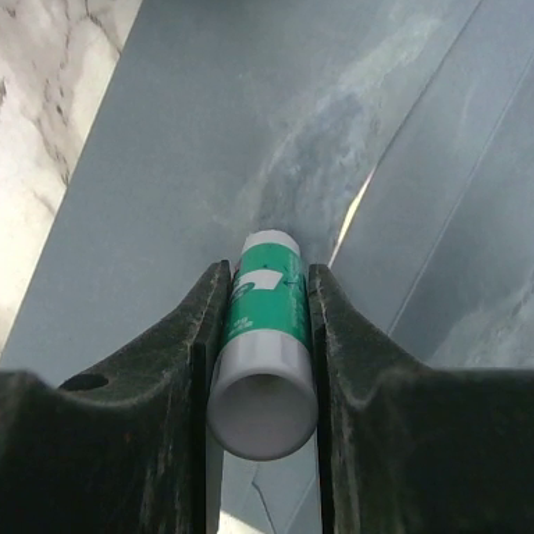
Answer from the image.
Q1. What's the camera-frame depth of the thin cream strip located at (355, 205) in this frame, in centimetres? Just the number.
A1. 16.2

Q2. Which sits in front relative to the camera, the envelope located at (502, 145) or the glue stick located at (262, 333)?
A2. glue stick

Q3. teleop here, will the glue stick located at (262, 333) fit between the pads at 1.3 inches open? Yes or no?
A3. yes

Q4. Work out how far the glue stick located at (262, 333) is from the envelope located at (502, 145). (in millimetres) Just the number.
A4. 92

